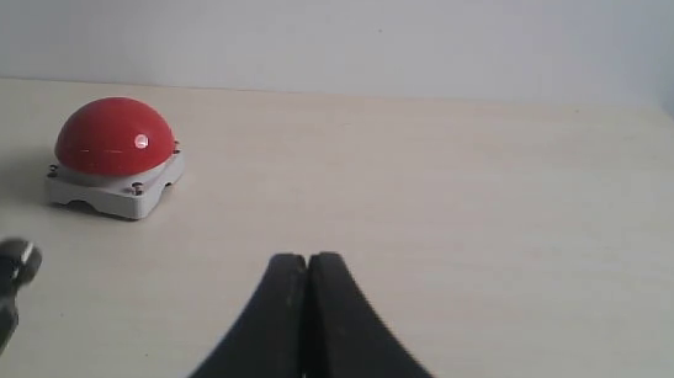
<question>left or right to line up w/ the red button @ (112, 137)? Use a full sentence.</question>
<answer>With respect to the fingers, the red button @ (112, 137) is located on the left.</answer>
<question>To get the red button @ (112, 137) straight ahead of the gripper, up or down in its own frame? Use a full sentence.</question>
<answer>In gripper coordinates, pointing straight at the red button @ (112, 137) requires the gripper to move down.</answer>
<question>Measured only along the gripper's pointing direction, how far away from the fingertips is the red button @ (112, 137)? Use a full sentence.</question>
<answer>Along the tool axis, the red button @ (112, 137) sits beyond the tool tip by 12.9 in.</answer>
